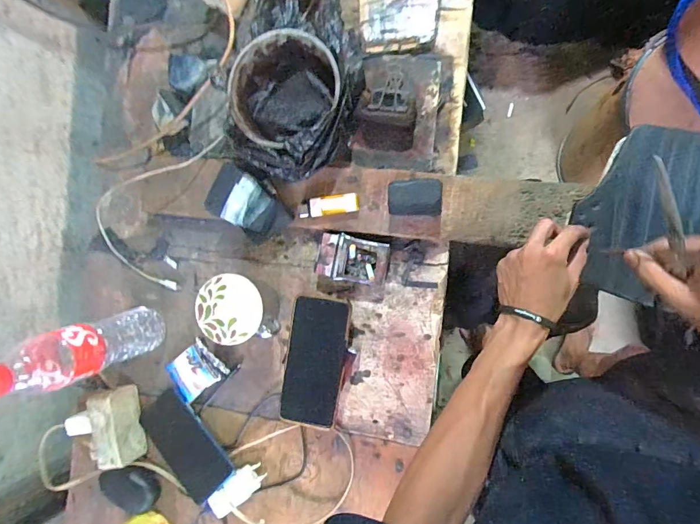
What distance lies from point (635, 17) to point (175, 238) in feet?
4.54

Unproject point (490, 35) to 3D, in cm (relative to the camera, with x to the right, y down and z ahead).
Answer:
(45.6, -73.0, 123.3)

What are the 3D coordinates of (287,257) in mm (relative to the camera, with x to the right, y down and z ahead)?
(-86, -7, 575)

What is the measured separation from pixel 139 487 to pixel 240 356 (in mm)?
253

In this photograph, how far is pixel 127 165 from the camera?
0.63 meters

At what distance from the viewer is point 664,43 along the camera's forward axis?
30.07 inches

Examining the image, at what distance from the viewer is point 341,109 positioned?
19.71 inches

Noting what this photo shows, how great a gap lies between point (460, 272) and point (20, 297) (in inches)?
26.60

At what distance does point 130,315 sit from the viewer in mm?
585

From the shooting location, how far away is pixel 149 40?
2.049ft

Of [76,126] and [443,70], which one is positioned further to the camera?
[76,126]

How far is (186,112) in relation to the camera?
0.60m

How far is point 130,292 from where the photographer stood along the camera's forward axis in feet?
2.07

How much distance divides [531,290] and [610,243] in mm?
136

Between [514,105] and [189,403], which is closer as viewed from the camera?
[189,403]

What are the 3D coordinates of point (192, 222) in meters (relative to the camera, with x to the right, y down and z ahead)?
(-0.226, -0.058, 0.598)

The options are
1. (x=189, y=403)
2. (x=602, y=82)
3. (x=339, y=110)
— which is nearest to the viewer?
(x=339, y=110)

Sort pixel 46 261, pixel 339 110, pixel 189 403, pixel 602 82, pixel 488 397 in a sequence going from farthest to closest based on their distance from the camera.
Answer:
pixel 602 82, pixel 46 261, pixel 189 403, pixel 339 110, pixel 488 397

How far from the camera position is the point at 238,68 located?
1.733 ft

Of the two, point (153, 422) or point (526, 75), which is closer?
point (153, 422)

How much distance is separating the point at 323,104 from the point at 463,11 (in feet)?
0.74

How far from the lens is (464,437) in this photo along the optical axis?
1.234 feet

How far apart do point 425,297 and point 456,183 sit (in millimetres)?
158
